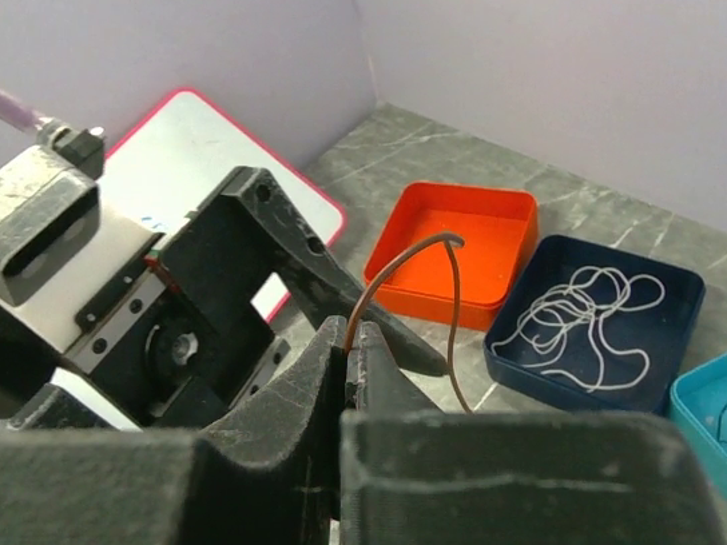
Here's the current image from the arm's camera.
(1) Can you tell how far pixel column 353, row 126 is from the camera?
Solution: About 106.4 cm from the camera.
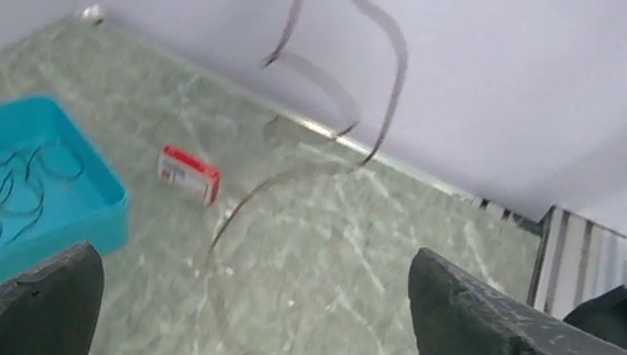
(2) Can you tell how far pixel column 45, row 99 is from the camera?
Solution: About 60.3 cm from the camera.
